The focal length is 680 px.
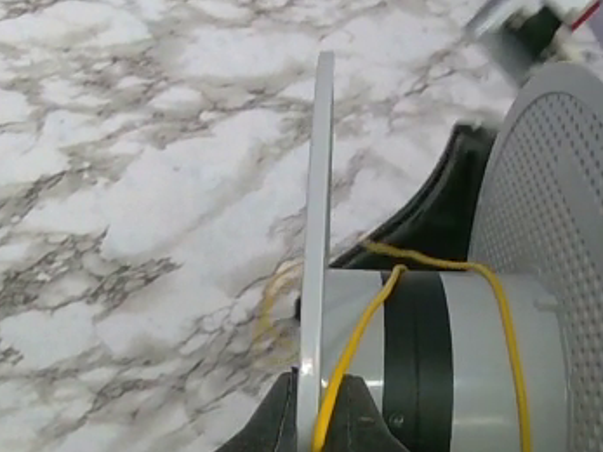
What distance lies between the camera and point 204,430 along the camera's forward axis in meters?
0.449

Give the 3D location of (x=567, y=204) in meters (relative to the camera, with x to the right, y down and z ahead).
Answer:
(0.065, -0.005, 0.163)

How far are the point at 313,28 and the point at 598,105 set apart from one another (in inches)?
21.06

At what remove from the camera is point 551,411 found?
15.3 cm

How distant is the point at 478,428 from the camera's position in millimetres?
155

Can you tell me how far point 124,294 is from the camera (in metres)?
0.482

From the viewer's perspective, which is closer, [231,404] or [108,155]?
[231,404]

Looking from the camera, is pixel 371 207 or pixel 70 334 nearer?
pixel 70 334

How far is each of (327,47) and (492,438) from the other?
541mm

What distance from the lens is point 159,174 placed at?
0.536 meters

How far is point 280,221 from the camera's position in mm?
546

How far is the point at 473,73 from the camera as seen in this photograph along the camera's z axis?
2.277 ft

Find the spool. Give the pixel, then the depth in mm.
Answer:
(463, 386), 158 mm

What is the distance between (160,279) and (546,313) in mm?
366

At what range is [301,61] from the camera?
2.081 feet

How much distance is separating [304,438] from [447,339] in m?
0.072

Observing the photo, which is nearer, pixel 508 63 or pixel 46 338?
pixel 508 63

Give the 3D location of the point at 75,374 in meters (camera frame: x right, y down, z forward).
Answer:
(-0.146, 0.097, 0.445)
